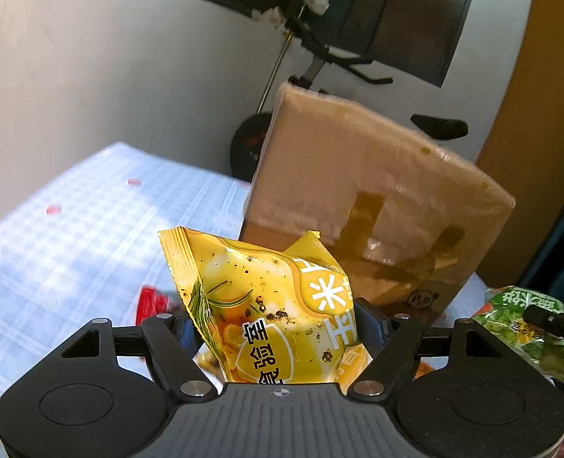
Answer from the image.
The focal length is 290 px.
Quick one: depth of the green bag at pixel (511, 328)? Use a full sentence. In this image, the depth of the green bag at pixel (511, 328) is roughly 0.206 m.
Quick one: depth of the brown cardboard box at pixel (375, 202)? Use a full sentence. In this image, the depth of the brown cardboard box at pixel (375, 202) is roughly 0.258 m.
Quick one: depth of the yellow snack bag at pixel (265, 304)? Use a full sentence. In this image, the depth of the yellow snack bag at pixel (265, 304) is roughly 0.116 m.
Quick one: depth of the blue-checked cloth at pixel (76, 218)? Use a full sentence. In this image, the depth of the blue-checked cloth at pixel (76, 218) is roughly 0.279 m.
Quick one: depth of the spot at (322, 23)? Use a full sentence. In this image, the depth of the spot at (322, 23) is roughly 1.472 m.
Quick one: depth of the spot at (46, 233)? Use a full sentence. In this image, the depth of the spot at (46, 233) is roughly 0.237 m.
